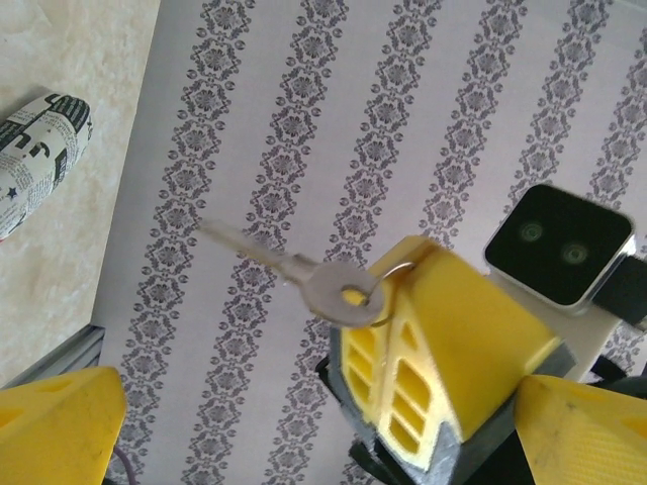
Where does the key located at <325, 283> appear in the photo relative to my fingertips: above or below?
above
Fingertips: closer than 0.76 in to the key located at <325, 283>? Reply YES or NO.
NO
